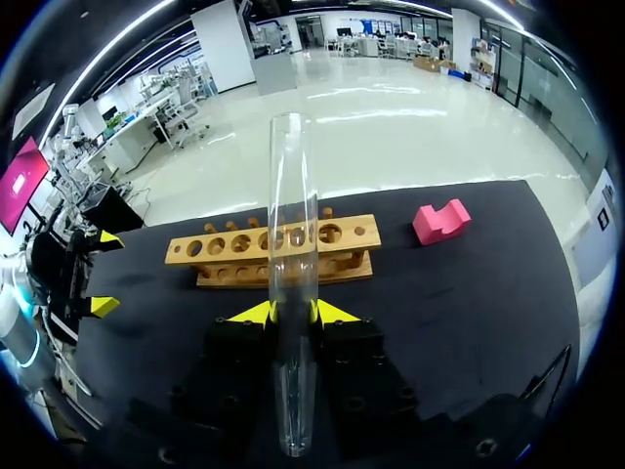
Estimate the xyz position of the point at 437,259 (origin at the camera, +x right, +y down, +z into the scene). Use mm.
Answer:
(188, 43, 236)

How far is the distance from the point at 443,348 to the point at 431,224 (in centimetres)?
15.8

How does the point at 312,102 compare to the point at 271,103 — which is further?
the point at 271,103

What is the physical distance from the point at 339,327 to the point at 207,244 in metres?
0.176

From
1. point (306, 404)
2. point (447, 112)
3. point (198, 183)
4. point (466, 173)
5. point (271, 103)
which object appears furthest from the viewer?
point (271, 103)

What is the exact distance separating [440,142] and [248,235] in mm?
2338

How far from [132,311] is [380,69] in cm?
529.7

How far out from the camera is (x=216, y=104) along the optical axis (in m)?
3.451

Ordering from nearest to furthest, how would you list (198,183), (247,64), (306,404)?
(306,404) → (198,183) → (247,64)

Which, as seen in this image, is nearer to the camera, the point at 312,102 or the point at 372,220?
the point at 372,220

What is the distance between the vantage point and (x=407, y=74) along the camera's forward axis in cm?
312.5

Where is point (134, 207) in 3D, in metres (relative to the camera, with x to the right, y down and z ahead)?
(-1.971, -0.239, 1.868)

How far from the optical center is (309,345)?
86mm

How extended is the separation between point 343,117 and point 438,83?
3.075 metres

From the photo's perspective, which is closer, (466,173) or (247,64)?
(466,173)

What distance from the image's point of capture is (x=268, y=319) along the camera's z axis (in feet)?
0.293

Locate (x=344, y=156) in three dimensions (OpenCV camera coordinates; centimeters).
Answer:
(38.8, -62.3, 171.2)

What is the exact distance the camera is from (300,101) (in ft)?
8.692

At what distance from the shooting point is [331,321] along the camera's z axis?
8.5 centimetres

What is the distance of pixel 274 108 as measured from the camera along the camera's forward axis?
259.4 centimetres

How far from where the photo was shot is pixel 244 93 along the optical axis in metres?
3.507

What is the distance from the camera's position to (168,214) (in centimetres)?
164.5

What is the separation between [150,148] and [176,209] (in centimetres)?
244.3
